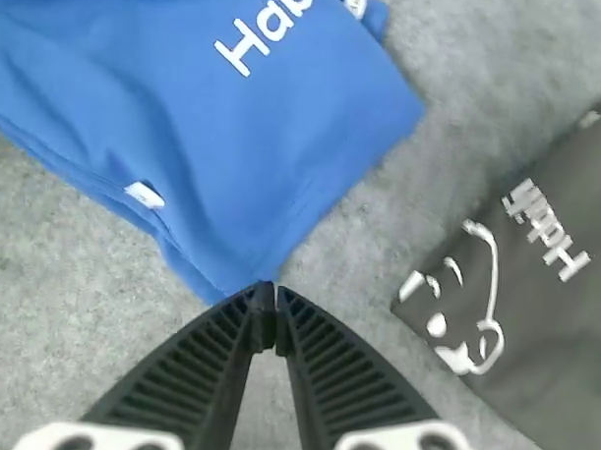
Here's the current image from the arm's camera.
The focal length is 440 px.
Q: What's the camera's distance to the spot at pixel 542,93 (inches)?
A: ~9.5 inches.
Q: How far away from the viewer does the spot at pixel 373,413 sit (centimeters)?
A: ~8.3 centimeters.
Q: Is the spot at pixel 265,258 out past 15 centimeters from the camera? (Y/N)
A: Y.
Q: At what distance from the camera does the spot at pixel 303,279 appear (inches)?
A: ~9.7 inches.
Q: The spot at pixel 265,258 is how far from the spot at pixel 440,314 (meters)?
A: ~0.098 meters.
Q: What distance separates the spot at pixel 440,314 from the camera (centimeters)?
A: ~23.5 centimeters.
